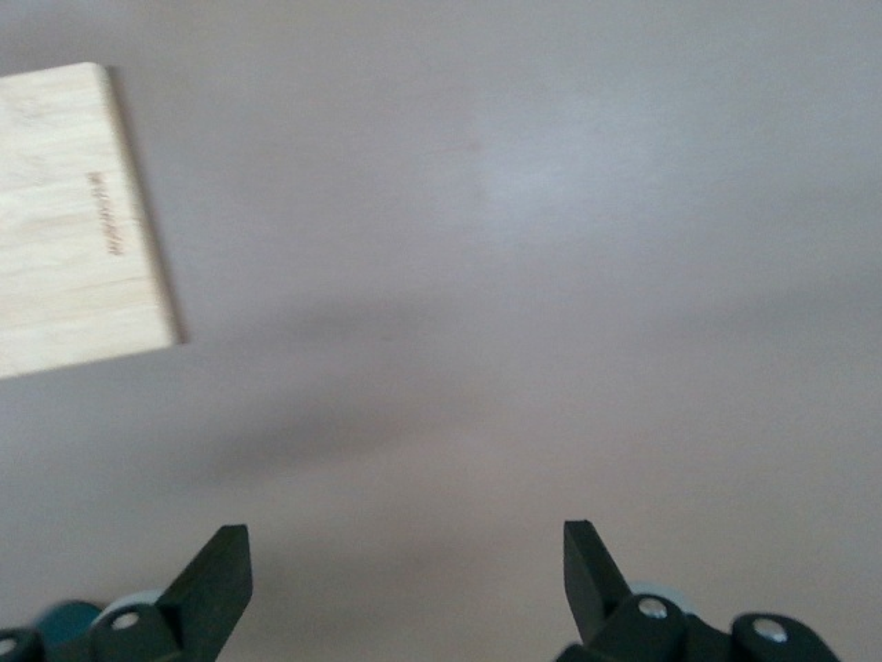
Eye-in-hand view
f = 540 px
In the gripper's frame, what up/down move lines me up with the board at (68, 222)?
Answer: 11.9cm up.
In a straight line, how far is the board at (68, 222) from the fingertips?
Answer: 44.4cm.
